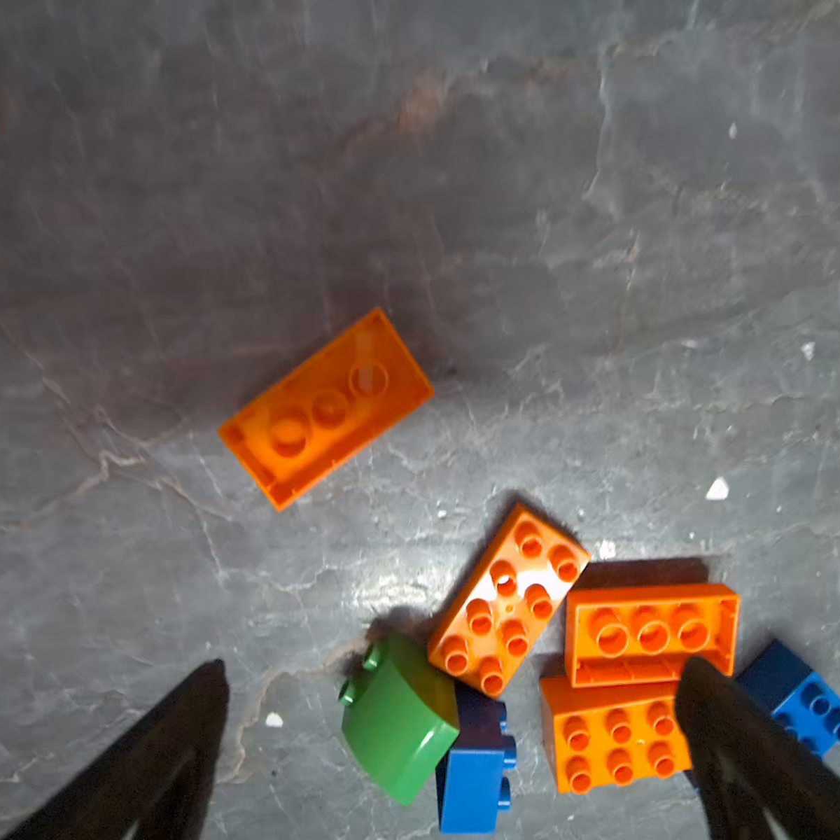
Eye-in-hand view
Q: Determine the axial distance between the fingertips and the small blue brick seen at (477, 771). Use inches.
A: 1.2in
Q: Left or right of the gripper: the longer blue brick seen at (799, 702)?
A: right
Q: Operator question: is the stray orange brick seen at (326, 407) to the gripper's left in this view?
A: yes
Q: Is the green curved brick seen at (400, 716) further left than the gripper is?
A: yes
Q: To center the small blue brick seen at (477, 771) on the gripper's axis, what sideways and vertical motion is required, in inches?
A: right: 0.4in, then down: 3.3in
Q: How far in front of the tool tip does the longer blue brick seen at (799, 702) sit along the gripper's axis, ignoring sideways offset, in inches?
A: 2.1in
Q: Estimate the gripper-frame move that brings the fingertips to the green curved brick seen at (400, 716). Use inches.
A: left: 0.6in, then down: 2.6in, then forward: 1.5in
